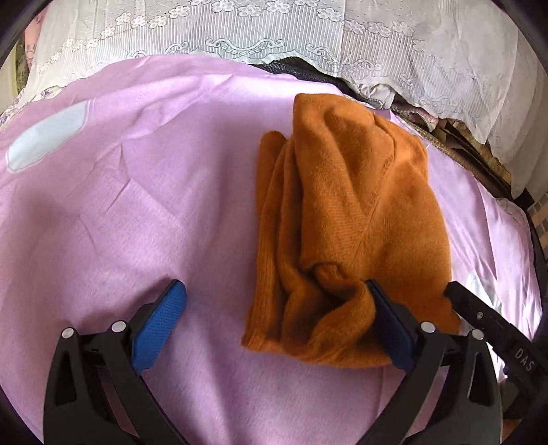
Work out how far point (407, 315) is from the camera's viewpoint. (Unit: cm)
7.0 centimetres.
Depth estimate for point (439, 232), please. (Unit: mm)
107 millimetres.
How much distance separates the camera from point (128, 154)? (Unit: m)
0.121 metres.
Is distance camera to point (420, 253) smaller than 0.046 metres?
No.
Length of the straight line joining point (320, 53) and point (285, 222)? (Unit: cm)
46.5 centimetres.
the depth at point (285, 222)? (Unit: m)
0.104 metres.
